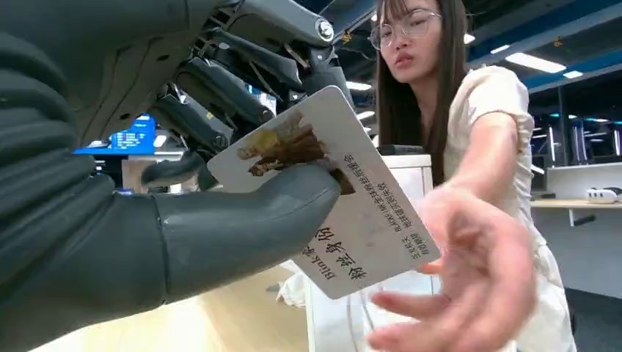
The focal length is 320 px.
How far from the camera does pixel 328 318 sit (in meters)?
0.333

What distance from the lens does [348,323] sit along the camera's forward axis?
0.339 meters

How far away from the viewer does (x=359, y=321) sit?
341 millimetres
